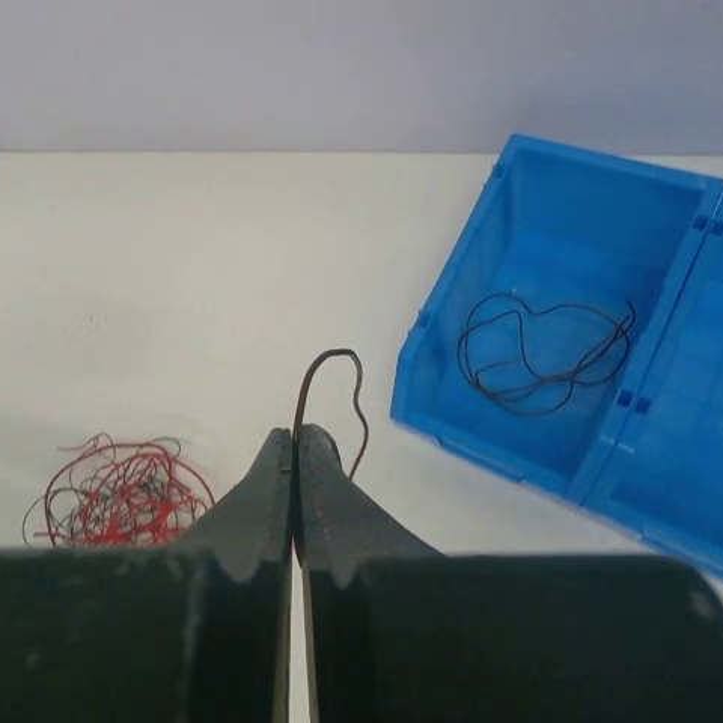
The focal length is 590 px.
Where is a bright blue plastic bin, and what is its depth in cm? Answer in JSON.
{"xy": [573, 225], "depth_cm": 49.9}
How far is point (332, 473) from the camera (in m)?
0.110
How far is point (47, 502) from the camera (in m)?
0.603
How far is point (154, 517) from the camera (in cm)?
56.1
